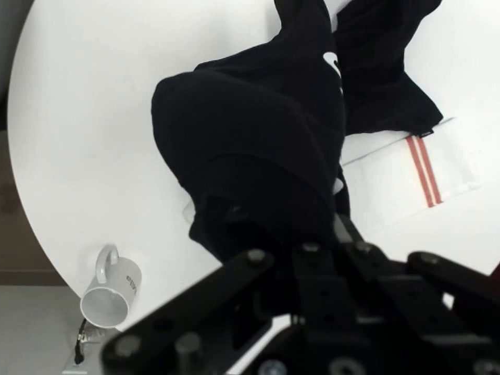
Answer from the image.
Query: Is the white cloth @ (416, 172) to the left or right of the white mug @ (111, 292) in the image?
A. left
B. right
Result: B
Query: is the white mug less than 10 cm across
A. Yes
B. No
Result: A
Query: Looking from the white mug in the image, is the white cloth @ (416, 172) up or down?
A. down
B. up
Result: B
